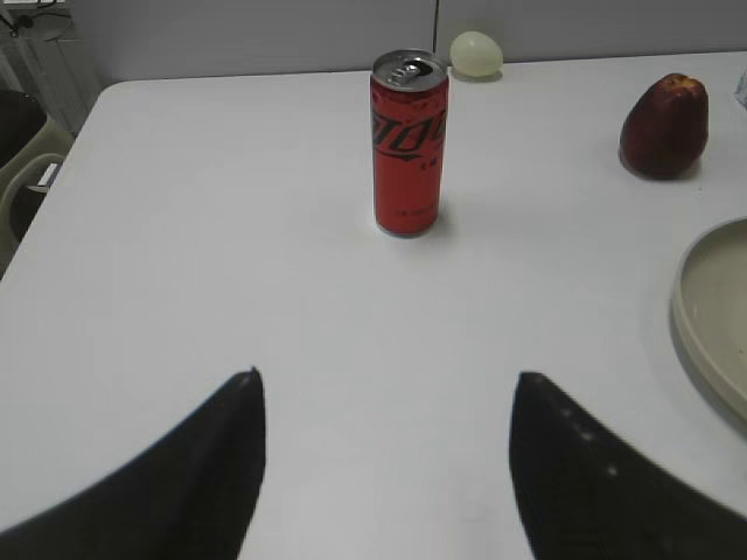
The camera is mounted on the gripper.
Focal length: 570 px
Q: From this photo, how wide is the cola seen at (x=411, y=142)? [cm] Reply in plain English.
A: I'd estimate 5.1cm.
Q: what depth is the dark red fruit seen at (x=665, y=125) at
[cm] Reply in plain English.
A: 48.3cm from the camera.
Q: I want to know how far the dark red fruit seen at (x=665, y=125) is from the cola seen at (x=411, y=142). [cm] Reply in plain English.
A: Approximately 23.5cm.
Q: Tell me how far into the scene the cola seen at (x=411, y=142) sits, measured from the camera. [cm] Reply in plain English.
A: 39.9cm.
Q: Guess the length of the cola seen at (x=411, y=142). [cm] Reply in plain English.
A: close to 14.5cm
